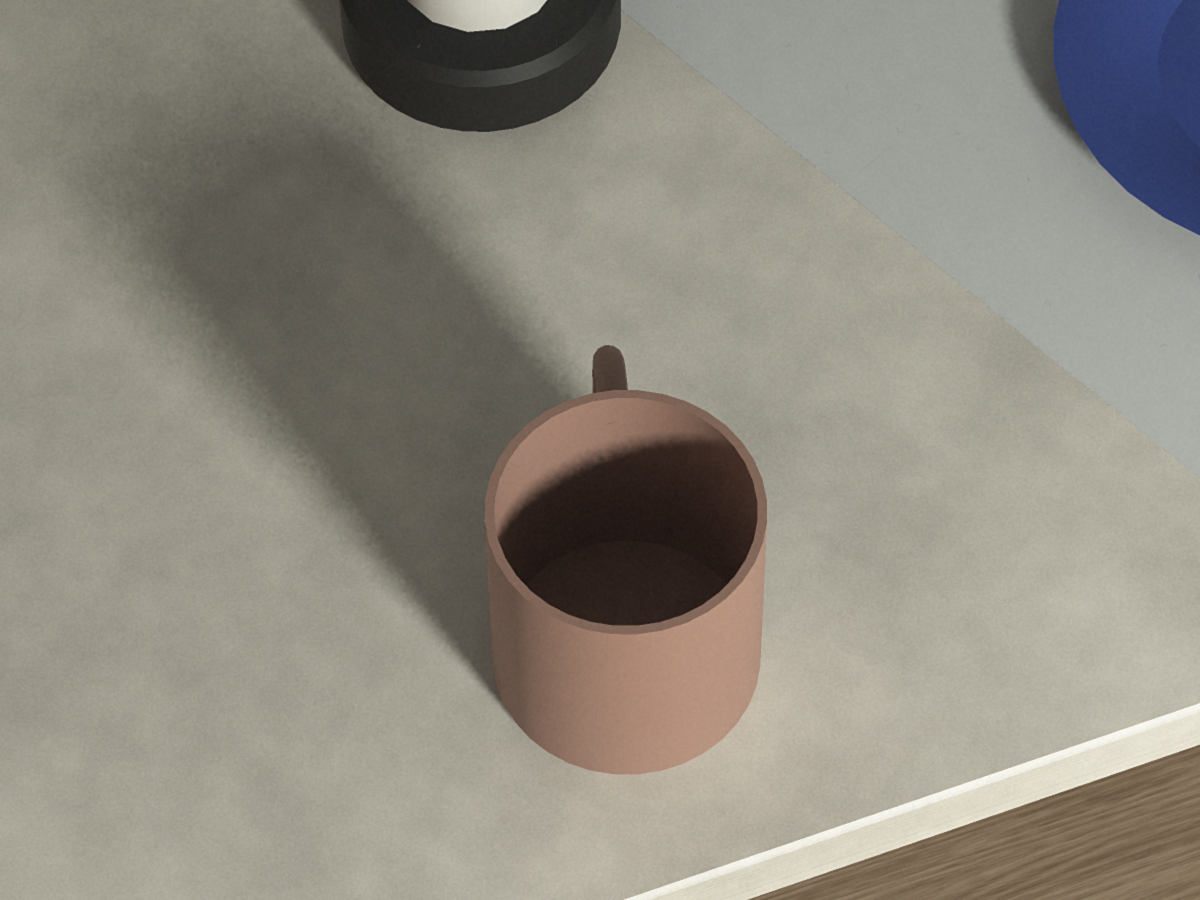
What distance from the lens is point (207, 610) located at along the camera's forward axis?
5.038ft

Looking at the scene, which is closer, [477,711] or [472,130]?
[477,711]

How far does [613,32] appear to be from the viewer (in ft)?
5.359

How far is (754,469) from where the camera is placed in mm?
1452

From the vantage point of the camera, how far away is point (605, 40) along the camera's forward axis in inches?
64.02

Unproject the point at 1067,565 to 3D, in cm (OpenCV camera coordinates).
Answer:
(15.5, 3.8, 154.2)

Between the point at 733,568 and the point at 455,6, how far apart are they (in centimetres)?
22.8

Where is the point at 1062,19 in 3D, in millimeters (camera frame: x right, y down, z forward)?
(162, -151, 1636)

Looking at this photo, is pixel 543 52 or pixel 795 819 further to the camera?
pixel 543 52

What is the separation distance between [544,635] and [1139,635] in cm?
21.3

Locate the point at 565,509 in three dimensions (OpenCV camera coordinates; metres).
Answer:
(-0.011, 0.019, 1.516)

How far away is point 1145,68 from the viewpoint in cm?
163.6

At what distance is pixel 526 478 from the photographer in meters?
1.479

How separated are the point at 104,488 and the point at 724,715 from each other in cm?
22.7

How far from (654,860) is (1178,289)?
281 millimetres

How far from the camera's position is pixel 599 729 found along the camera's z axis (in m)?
1.478

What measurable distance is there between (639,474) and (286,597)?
0.127 meters

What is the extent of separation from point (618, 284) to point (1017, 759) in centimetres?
22.4

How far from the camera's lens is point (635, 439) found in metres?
1.487

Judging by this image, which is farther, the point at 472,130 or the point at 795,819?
the point at 472,130

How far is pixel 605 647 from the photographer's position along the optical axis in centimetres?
143.1
